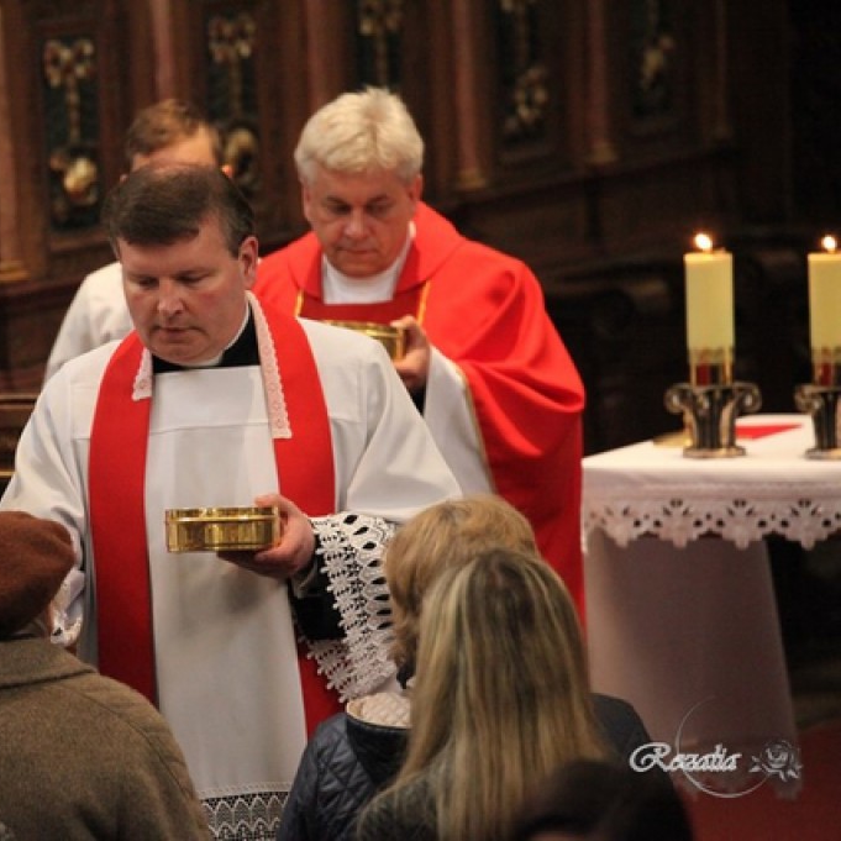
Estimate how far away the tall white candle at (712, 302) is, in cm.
1055.8
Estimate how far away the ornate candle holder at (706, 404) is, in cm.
1057.3
